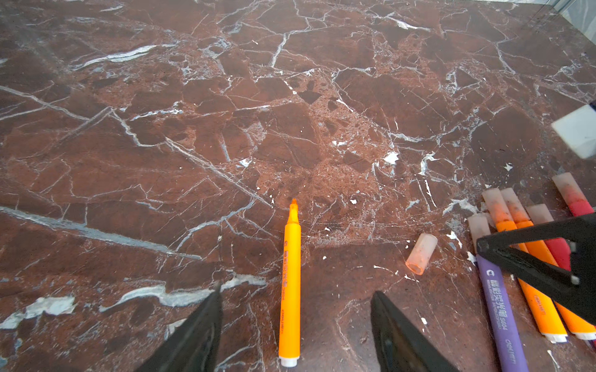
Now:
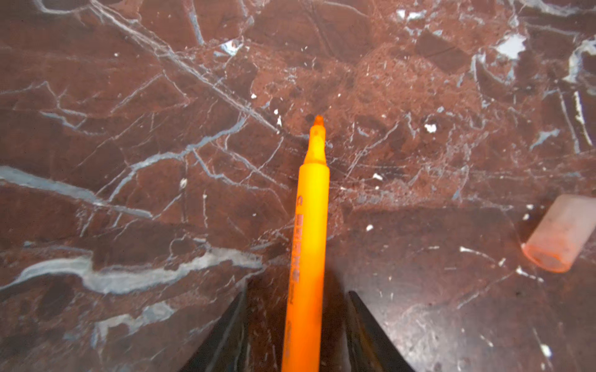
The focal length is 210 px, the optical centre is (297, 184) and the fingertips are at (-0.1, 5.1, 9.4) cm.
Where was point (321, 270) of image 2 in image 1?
[299, 282]
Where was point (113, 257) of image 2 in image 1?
[178, 284]
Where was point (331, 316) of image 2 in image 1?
[306, 310]
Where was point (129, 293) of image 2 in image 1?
[187, 305]
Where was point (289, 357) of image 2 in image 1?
[283, 330]
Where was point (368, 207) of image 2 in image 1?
[323, 246]
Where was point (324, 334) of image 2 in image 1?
[302, 320]
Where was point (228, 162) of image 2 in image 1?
[245, 225]
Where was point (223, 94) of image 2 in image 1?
[241, 188]
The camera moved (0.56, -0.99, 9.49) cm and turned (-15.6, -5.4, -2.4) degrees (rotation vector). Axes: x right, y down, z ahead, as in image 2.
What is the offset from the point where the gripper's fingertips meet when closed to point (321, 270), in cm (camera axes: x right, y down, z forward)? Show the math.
In image 1: (299, 282)
Lens distortion: small, but non-square pixels can throw off triangulation
Estimated depth ≈ 9.2 cm
Right of the camera ≈ 1.1 cm
Down from the camera ≈ 3.5 cm
Offset = (right, down, depth) − fingertips = (1.1, 3.5, 9.2) − (-0.1, 5.1, 9.4) = (1.2, -1.6, -0.2) cm
Between the fingers? maybe
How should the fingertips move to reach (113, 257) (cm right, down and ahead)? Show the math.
In image 1: (178, 284)
Lens distortion: small
Without the rotation = (178, 284) rotated by (15.6, 5.4, 2.4) degrees = (209, 214)
Disparity in x = 209 − 113 = 96 px
Pixels from centre = 209 − 297 = -88 px
Depth = (focal length × move right − pixels from centre × move ahead) / disparity = (210 × 0.56 − (-88) × 9.49) / 96 = (117.6 − (-835.12)) / 96 = 952.72 / 96 = 9.9 cm
Right of the camera ≈ -8.7 cm
Down from the camera ≈ 3.2 cm
Offset = (right, down, depth) − fingertips = (-8.7, 3.2, 9.9) − (-0.1, 5.1, 9.4) = (-8.6, -1.9, 0.5) cm
Between the fingers? no
